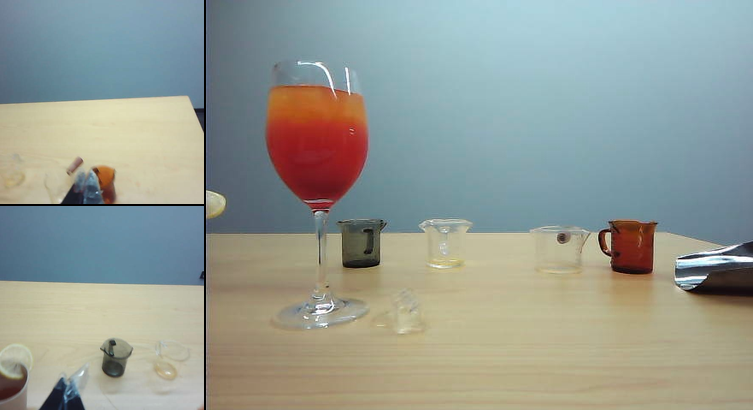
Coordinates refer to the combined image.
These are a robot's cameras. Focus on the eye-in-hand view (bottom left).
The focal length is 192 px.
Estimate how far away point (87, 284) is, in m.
0.777
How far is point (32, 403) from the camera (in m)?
0.350
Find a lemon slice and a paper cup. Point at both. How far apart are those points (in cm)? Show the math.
Lemon slice: at (14, 360), depth ≈ 30.7 cm
Paper cup: at (0, 393), depth ≈ 31.7 cm
Difference across the image ≈ 6.2 cm
Depth difference = 31.7 − 30.7 = 1.0 cm
Distance = √(difference across the image² + depth difference²) = √(6.2² + 1.0²) = 6.3 cm
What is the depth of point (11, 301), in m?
0.629
